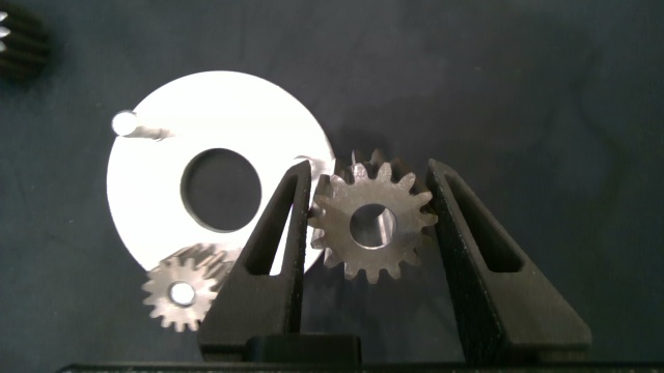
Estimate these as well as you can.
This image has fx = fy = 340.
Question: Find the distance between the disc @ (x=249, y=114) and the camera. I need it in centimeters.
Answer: 19.5

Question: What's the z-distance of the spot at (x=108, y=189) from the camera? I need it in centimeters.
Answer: 20.4

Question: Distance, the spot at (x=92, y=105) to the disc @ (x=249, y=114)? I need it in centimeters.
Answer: 10.1

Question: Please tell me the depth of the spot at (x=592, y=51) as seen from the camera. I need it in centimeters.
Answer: 19.1

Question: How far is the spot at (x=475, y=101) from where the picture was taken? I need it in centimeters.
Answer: 19.6

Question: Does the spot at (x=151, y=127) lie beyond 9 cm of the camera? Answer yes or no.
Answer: Yes.

